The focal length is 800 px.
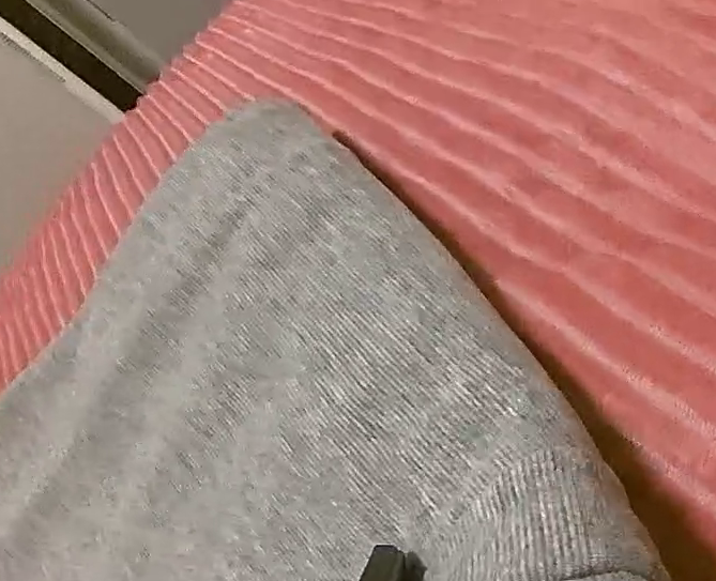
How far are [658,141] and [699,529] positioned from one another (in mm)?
113

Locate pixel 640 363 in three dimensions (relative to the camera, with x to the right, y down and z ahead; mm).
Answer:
(65, 16, 178)

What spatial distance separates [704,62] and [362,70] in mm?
172

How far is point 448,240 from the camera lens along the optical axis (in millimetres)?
246

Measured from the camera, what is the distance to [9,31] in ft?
4.720

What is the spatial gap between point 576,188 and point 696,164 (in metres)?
0.036

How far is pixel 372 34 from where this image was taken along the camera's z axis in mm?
369

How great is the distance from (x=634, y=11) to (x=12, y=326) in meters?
0.433

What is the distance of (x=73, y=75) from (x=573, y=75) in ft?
4.817

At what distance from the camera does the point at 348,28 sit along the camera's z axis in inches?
15.53

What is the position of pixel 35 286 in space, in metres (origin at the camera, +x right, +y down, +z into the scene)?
(-0.213, -0.007, 0.503)

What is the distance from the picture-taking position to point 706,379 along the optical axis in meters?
0.165

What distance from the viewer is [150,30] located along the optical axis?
4.519 feet

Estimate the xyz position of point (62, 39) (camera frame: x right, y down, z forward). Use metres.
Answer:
(-0.600, -0.514, 1.495)

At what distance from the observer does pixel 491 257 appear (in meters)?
0.230

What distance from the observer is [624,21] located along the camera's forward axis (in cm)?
25.1

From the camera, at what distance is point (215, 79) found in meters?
0.481
